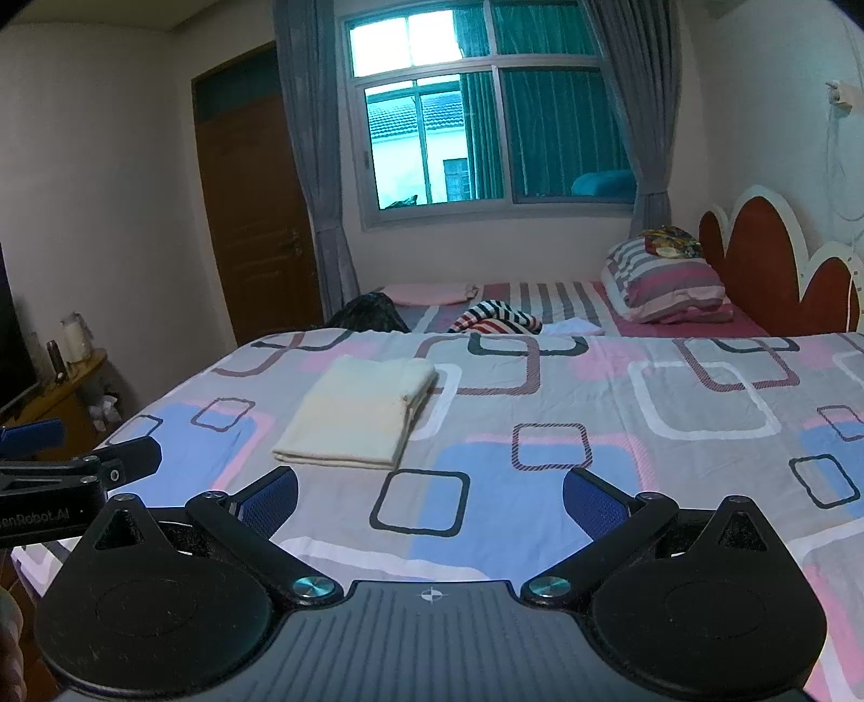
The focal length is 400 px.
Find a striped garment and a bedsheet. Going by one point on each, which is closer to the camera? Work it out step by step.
Striped garment: at (493, 315), depth ≈ 129.7 cm
Bedsheet: at (694, 420), depth ≈ 52.6 cm
Depths: 52.6 < 129.7
Answer: bedsheet
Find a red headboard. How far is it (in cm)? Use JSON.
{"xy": [745, 247], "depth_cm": 137.1}
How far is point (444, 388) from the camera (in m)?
0.697
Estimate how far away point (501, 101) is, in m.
1.889
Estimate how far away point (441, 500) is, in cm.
45.8
